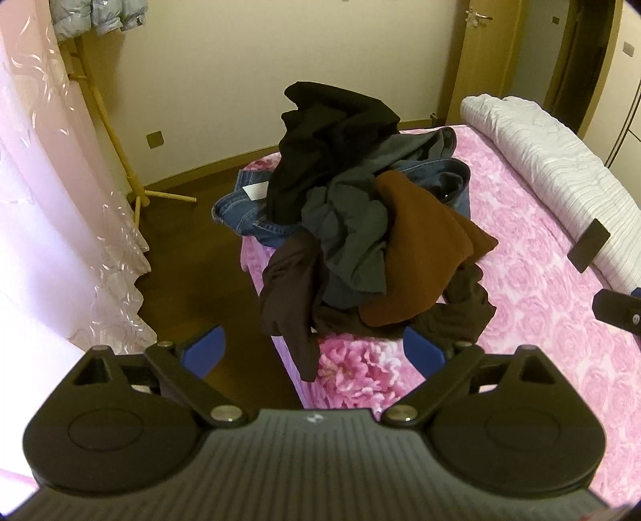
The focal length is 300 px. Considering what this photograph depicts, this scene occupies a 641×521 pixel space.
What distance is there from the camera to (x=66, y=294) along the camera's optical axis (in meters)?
0.37

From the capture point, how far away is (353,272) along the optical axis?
28.6 centimetres

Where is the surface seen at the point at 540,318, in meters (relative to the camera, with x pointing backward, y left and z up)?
(-0.401, -0.367, -0.092)

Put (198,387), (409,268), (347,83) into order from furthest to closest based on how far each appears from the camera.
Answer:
(347,83)
(409,268)
(198,387)

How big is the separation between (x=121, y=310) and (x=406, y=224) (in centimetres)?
57.9

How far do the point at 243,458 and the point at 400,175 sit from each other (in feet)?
1.18

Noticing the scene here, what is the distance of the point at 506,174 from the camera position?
62.9cm

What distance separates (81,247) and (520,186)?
97.7 cm

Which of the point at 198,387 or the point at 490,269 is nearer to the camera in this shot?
the point at 198,387

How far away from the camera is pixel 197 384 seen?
7.2cm

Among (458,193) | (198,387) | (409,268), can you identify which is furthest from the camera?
(458,193)

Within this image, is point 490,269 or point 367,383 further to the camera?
point 490,269

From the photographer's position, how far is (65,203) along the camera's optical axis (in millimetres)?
406

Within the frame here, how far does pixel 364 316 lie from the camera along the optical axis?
34.7 centimetres

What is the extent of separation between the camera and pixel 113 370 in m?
0.07

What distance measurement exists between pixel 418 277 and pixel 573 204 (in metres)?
0.51

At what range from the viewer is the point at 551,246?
49.8 centimetres

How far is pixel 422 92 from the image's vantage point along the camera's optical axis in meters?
1.41

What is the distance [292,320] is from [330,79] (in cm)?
120.2

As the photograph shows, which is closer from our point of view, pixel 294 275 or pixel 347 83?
pixel 294 275

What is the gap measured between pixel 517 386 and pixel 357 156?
1.310ft

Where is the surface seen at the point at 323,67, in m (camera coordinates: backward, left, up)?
(-1.120, -0.016, 0.842)

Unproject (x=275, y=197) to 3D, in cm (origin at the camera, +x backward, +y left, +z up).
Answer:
(-39.1, 5.9, 8.5)
